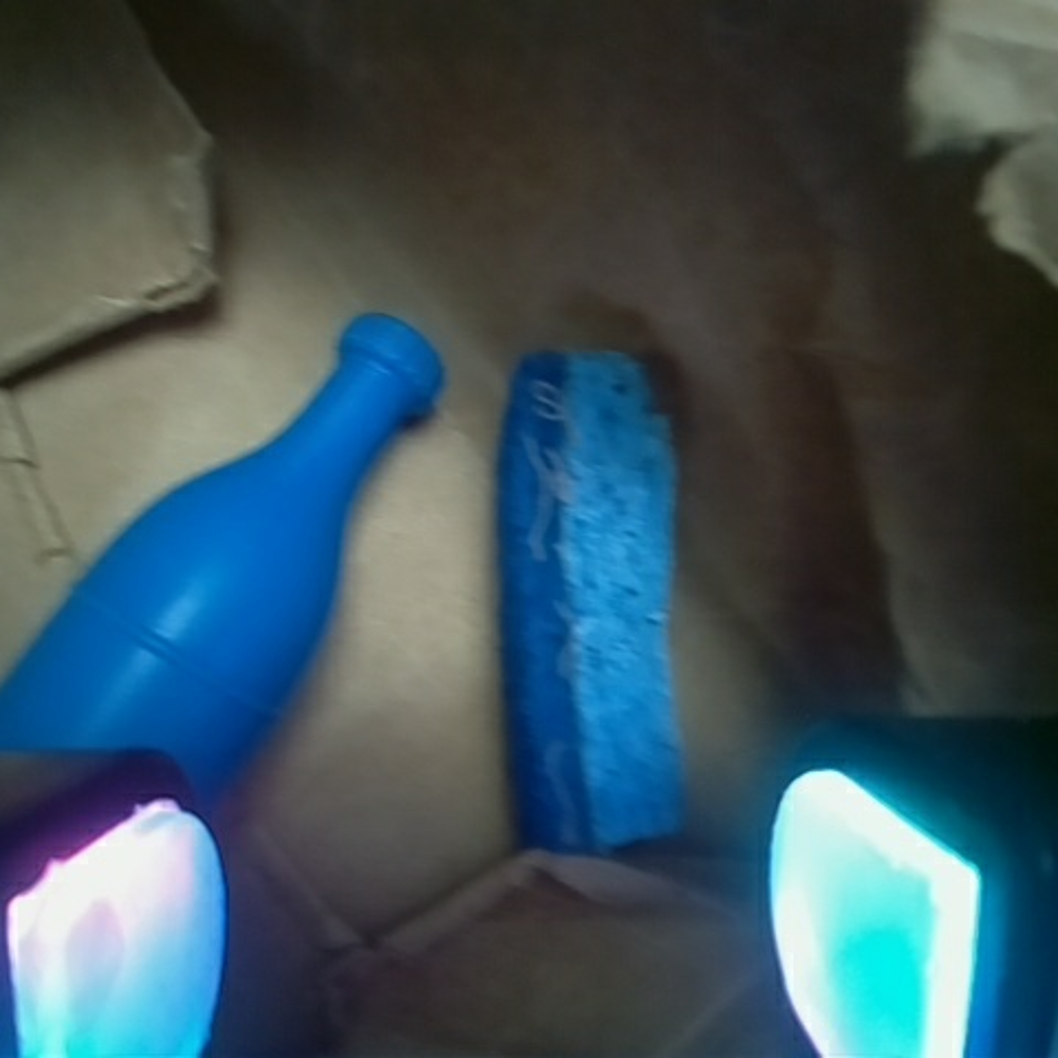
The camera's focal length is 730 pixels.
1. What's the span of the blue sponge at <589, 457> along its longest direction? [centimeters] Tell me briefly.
The estimate for the length of the blue sponge at <589, 457> is 7.1 cm.
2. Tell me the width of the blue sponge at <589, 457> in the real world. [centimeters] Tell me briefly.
In reality, the blue sponge at <589, 457> is 2.4 cm wide.
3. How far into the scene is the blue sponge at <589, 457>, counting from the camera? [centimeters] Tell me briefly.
The distance from the camera to the blue sponge at <589, 457> is 10.6 cm.
